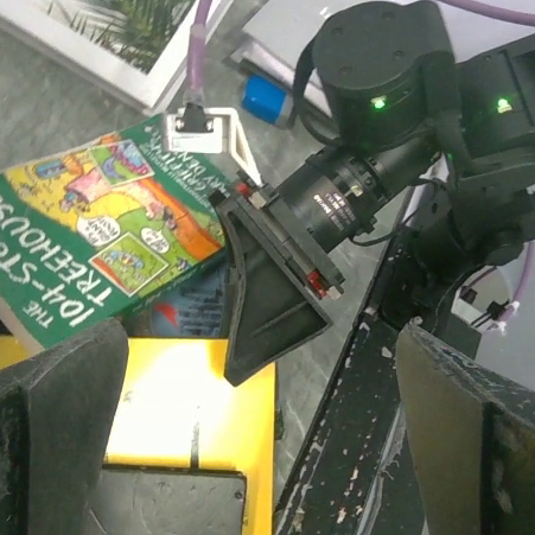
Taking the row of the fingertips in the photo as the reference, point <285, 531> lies below it.
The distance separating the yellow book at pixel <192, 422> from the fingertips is 22.4 cm.
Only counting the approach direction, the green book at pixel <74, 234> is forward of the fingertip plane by 15.4 cm.
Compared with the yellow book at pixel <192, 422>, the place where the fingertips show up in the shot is higher.
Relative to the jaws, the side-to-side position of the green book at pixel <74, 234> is 13.4 cm to the left.
